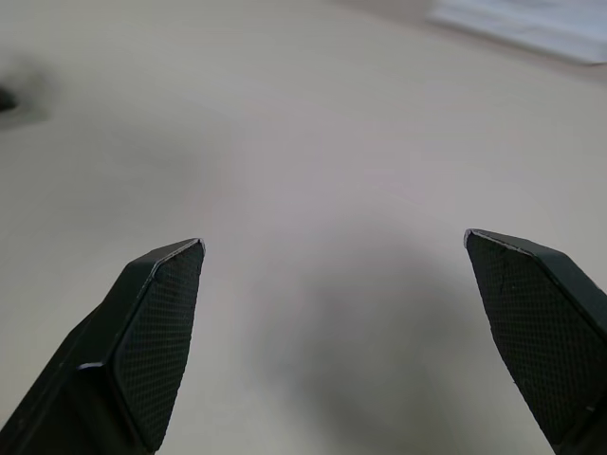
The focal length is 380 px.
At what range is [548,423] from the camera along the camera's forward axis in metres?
0.07

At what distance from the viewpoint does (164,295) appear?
0.243 feet

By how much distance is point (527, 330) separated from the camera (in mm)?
75

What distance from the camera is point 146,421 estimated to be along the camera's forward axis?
0.07 metres

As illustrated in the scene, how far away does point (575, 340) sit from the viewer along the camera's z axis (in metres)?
0.06

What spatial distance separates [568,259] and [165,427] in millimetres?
85

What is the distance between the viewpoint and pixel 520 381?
0.251 feet

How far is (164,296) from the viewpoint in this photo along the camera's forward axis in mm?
74

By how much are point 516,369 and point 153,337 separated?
0.243ft

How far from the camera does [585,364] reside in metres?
0.06

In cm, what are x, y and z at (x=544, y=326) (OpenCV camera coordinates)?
(4.6, 1.9, 7.0)

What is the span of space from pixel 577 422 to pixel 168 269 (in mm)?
78

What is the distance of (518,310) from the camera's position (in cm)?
7.8

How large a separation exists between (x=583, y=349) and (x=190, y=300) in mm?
79

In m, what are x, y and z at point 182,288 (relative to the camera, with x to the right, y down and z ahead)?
(-0.026, 0.014, 0.085)

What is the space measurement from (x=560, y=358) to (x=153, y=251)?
8.4 centimetres

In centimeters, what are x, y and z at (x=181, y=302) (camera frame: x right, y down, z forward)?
(-2.6, 1.7, 8.4)
